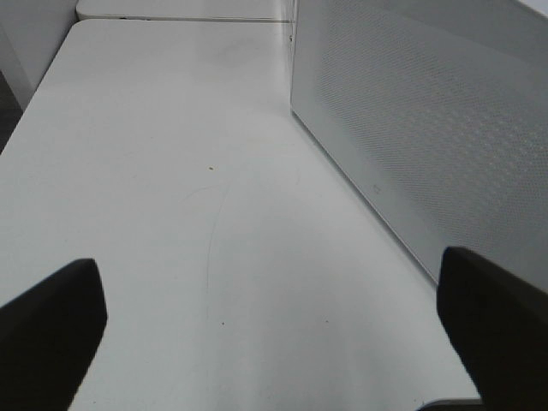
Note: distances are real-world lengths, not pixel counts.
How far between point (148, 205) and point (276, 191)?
0.460ft

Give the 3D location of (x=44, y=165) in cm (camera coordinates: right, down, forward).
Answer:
(-26.6, -2.5, 49.6)

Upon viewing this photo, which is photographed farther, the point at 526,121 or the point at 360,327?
the point at 360,327

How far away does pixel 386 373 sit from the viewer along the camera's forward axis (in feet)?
1.133

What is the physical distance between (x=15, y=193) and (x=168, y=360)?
0.265 metres

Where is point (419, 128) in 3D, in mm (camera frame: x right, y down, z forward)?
(122, -49, 350)

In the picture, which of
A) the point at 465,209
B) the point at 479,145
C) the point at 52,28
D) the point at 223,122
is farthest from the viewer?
the point at 52,28

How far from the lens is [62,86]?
0.602 m

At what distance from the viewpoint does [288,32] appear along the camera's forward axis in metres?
0.708

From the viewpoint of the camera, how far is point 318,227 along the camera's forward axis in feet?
1.453

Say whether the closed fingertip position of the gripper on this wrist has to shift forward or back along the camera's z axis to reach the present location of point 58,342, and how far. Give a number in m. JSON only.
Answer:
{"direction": "back", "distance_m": 0.023}

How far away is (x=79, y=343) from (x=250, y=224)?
1.105ft

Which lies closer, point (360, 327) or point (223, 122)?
point (360, 327)

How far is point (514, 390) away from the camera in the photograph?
9.0 centimetres

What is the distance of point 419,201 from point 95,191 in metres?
0.340

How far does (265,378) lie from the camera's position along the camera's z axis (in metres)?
0.340

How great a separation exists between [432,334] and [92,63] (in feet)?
1.909

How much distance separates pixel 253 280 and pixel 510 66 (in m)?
0.269

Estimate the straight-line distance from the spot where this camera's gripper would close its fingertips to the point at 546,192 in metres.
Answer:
0.225

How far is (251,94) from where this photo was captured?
1.953ft

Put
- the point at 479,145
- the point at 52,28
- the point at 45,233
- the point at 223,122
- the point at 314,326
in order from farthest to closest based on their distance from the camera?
the point at 52,28
the point at 223,122
the point at 45,233
the point at 314,326
the point at 479,145

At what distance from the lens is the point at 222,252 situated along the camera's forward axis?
41.9cm

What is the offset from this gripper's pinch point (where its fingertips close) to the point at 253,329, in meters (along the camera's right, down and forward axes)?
(-0.016, 0.092, 0.247)

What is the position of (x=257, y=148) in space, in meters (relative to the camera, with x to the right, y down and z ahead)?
(-0.019, -0.047, 0.522)

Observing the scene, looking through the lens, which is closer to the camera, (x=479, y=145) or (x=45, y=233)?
(x=479, y=145)

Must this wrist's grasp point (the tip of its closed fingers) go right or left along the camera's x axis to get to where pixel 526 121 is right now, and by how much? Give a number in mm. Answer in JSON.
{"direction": "right", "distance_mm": 156}

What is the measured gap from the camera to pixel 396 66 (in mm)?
351
